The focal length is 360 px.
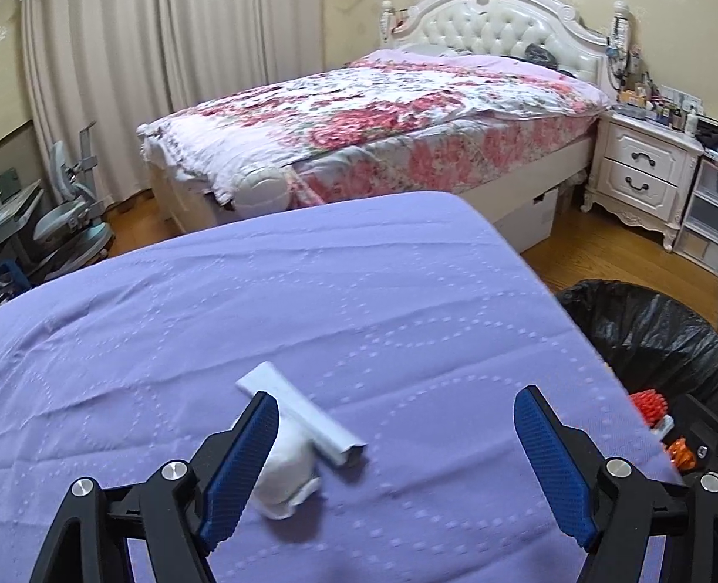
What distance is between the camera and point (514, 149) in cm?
95.8

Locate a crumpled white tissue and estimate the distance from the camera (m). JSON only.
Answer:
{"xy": [287, 471], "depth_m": 0.137}

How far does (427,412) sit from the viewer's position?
0.18 meters

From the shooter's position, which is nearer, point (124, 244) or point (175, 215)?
point (175, 215)

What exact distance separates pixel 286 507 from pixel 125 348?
19.9 centimetres

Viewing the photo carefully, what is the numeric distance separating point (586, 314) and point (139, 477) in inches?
17.10

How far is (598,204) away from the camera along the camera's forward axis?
1573 millimetres

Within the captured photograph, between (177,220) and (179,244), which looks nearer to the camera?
(179,244)

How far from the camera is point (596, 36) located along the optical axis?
1.26 metres

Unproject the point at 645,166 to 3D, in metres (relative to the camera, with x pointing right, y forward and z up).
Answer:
(1.285, 1.183, 0.596)

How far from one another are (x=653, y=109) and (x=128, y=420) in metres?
2.14

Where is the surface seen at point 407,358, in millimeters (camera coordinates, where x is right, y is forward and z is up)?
(28, 210, -40)

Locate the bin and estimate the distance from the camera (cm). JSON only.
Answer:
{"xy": [660, 342], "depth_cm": 30.1}

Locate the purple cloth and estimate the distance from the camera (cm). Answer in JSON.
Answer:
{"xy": [214, 331], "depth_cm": 24.9}

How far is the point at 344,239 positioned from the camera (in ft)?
1.06

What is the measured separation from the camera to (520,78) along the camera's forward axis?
1.25 m

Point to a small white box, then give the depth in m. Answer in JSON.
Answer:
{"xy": [302, 416], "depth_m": 0.173}

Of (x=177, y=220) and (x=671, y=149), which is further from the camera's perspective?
(x=177, y=220)

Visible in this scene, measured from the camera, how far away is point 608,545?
0.04 meters

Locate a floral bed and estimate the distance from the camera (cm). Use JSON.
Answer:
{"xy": [378, 125], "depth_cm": 68.2}

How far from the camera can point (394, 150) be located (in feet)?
2.24

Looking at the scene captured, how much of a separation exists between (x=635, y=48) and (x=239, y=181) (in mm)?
2074
